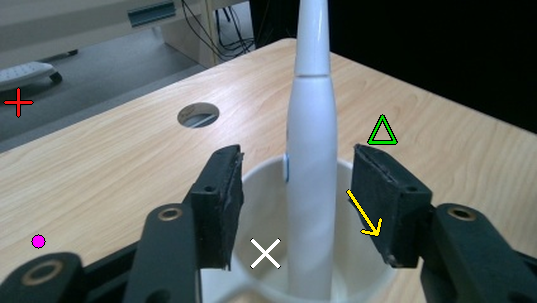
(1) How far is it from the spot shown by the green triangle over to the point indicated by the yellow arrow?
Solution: I get 24.7 centimeters.
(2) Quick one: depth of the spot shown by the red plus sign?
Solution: Roughly 134.3 centimeters from the viewpoint.
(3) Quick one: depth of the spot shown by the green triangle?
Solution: Somewhere near 30.5 centimeters.
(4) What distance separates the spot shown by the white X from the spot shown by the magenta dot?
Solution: Approximately 17.7 centimeters.
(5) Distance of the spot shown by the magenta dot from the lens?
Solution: Roughly 21.1 centimeters.
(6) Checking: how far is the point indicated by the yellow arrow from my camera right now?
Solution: 8.3 centimeters or so.
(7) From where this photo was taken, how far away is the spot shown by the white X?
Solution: It's 19.0 centimeters away.
